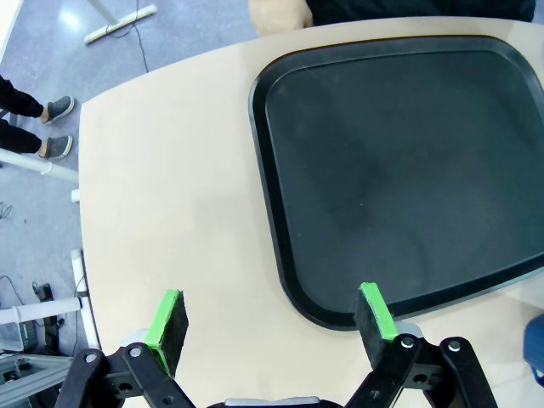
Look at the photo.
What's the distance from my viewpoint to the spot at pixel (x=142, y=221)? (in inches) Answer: about 11.4 inches
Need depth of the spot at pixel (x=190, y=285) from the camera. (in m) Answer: about 0.276 metres
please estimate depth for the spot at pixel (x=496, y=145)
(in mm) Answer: about 250 millimetres
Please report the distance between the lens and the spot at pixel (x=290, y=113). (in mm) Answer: about 280 millimetres
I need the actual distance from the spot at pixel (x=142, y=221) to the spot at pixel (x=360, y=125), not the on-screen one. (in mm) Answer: about 231 millimetres
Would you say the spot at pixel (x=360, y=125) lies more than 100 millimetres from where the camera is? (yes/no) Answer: yes
